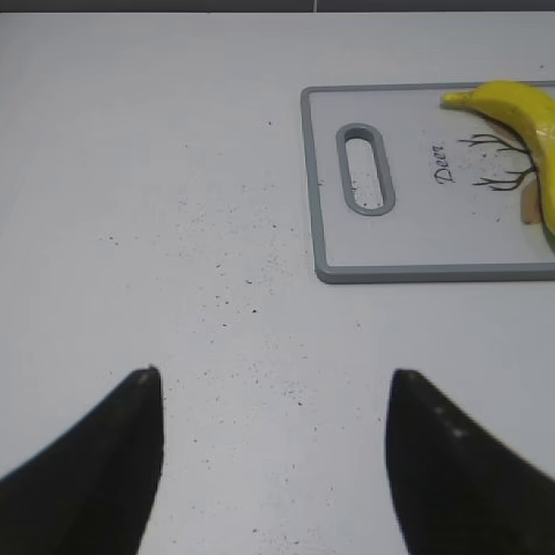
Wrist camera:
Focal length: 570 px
Determine the displacement, expressed in the gripper frame, that brings the fingertips to the banana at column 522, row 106. [centimeters] Answer: 21 cm right, 3 cm up, 38 cm forward.
